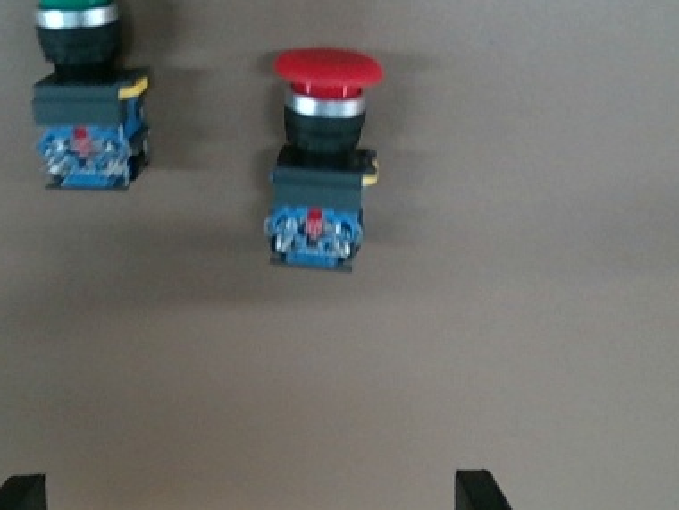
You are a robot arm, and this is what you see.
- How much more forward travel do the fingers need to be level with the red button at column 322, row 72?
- Approximately 8.3 cm.
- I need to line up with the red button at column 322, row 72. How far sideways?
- I'd say 2.0 cm to the right.
